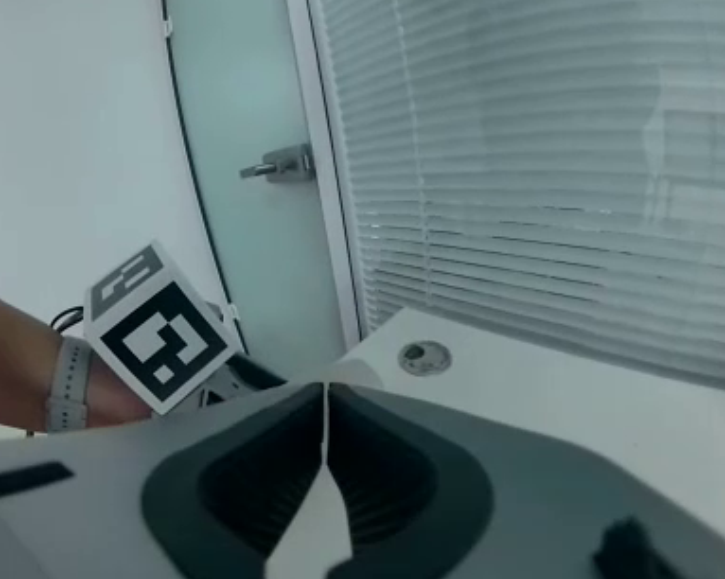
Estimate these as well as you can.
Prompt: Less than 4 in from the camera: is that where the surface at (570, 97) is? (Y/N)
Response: N

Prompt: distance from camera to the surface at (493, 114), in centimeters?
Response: Roughly 31.1 cm.

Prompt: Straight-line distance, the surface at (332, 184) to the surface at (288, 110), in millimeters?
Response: Roughly 210 mm in a straight line.

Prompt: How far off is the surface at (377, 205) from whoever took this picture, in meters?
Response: The depth is 0.502 m.

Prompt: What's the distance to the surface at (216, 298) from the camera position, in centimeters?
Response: It's about 136.5 cm away.

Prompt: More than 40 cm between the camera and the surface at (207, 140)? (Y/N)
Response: Y

